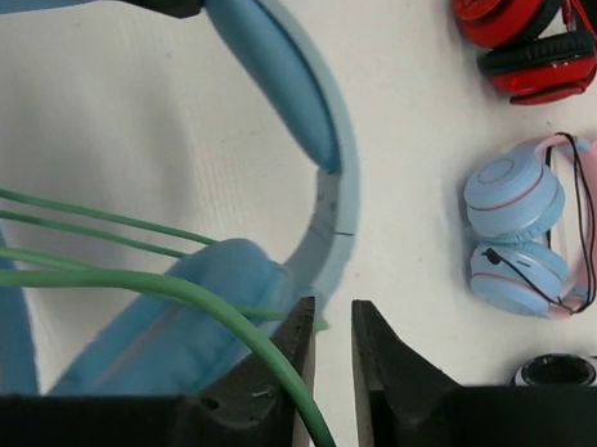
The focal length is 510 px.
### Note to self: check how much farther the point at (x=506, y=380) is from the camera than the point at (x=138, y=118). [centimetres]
about 15.2 cm

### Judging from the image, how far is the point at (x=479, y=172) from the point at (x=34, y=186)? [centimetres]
about 33.9 cm

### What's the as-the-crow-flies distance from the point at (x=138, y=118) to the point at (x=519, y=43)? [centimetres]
about 29.7 cm

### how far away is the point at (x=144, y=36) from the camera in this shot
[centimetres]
about 34.2 cm

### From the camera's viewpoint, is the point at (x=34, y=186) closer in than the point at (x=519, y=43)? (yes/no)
yes

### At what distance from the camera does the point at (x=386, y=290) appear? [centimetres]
about 43.3 cm

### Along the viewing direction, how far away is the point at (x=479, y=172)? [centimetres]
about 43.0 cm

